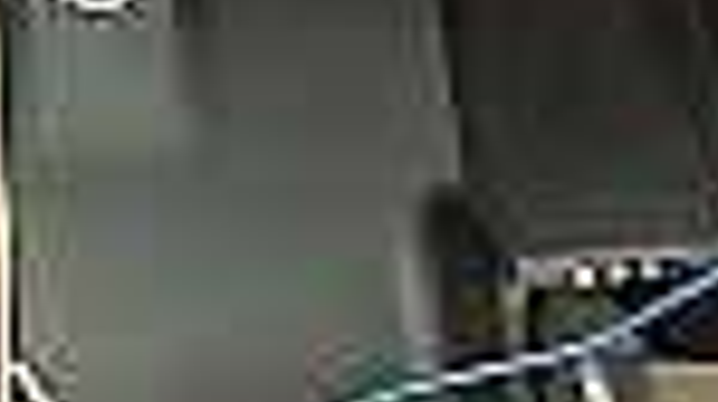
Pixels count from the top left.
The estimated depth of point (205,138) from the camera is 429 mm.
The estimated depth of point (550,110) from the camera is 498 mm.
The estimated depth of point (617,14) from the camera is 529 mm.
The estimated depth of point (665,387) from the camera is 369 mm.
